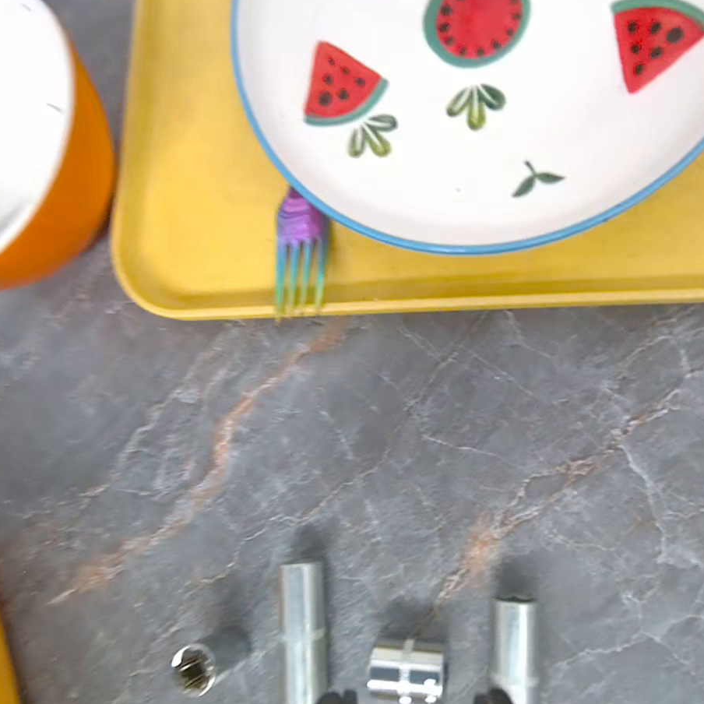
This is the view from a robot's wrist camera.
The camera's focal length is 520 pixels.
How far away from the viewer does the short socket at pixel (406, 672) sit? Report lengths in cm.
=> The depth is 17.6 cm.
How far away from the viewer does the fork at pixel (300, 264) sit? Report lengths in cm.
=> The depth is 21.5 cm.
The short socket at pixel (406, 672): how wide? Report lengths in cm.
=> Approximately 2.6 cm.
